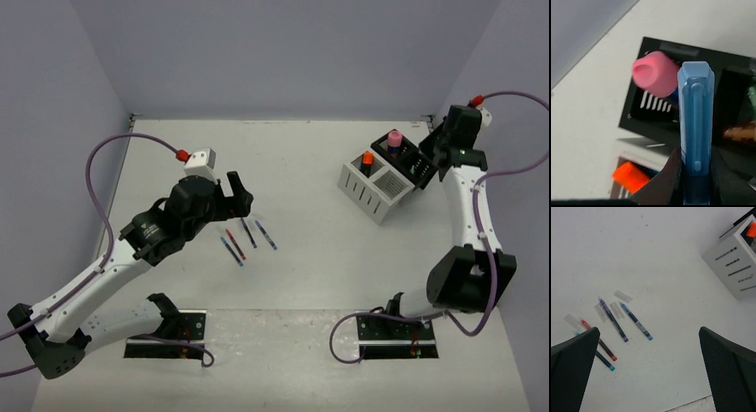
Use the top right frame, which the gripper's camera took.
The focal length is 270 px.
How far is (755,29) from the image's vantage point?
14.75 inches

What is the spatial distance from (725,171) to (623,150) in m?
0.215

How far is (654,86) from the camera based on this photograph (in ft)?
0.914

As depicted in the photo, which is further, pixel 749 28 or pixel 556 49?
pixel 556 49

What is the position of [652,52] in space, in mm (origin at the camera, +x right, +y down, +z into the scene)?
(-1, -55, 305)

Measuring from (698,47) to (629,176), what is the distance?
154 millimetres

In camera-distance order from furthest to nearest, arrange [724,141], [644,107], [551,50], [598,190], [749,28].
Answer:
[551,50] > [598,190] > [749,28] > [644,107] > [724,141]

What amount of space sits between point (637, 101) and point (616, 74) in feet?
0.628

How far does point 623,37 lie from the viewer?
49.7 centimetres

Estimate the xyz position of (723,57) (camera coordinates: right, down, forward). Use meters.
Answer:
(0.068, -0.045, 0.262)

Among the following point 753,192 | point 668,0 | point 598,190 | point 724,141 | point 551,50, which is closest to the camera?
point 753,192

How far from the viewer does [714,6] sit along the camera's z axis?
413 millimetres

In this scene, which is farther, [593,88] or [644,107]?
[593,88]

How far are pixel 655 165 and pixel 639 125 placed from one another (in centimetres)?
4.7

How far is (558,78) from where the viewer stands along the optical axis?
57.2 centimetres

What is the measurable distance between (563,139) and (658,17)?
0.286 m

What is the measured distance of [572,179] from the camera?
521mm

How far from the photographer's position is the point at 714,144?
265 millimetres

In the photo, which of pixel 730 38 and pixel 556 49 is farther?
pixel 556 49

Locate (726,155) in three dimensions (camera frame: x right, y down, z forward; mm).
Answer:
(68, 50, 249)

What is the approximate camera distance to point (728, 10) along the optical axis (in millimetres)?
400

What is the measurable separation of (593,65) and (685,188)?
0.435 metres

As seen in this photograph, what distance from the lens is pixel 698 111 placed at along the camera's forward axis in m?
0.100
